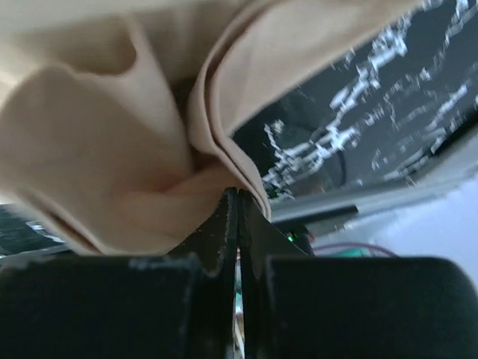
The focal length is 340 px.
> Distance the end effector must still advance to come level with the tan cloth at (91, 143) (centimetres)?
Something like 0.7 cm.
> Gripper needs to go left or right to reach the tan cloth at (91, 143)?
It's left for the tan cloth at (91, 143).
